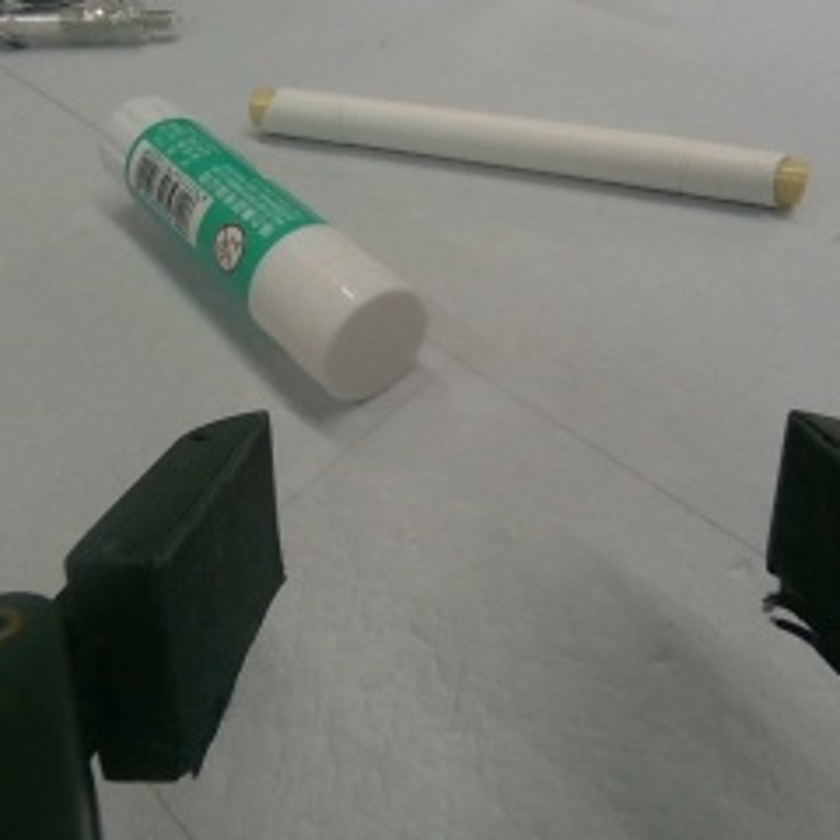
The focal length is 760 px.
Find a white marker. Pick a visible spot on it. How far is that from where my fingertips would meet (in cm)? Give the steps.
Where the fingertips would meet: pixel (517, 463), depth ~ 11.2 cm
White marker: pixel (523, 145), depth ~ 19.4 cm
Forward = object depth - fingertip depth = 19.4 - 11.2 = 8.2 cm
Right of the fingertips ~ 0.8 cm
Down from the fingertips ~ -7.6 cm
Total distance = sqrt(forward**2 + right**2 + down**2) = sqrt(8.2**2 + 0.8**2 + (-7.6)**2) = 11.2 cm
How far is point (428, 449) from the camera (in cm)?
14.7
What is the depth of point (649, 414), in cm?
15.1
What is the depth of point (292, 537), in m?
0.137
